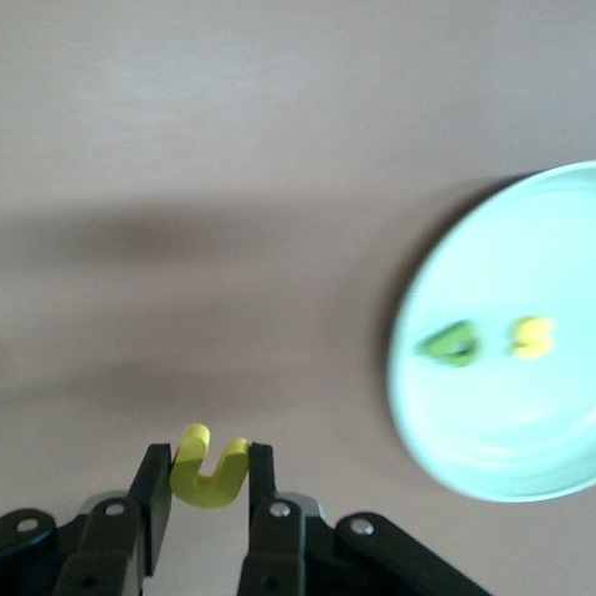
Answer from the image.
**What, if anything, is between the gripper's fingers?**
The gripper is holding a yellow, U-shaped piece.

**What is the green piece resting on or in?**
The green piece is in a round, pale turquoise dish.

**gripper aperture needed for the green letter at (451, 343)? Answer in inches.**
1.2 inches

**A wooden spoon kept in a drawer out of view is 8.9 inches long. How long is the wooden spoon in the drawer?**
The wooden spoon is 8.9 inches long.

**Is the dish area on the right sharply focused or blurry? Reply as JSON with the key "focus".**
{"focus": "blurry"}

